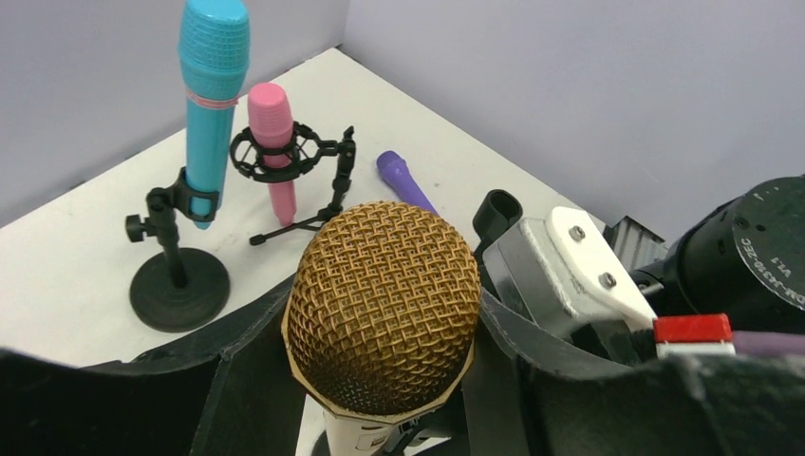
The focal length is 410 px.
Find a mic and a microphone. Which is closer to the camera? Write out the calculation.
Mic: at (381, 315), depth ≈ 9.1 cm
Microphone: at (270, 108), depth ≈ 40.5 cm
Compare the depths: 9.1 < 40.5
Closer: mic
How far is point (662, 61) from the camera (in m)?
0.659
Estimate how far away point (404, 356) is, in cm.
9.1
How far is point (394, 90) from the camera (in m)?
0.890
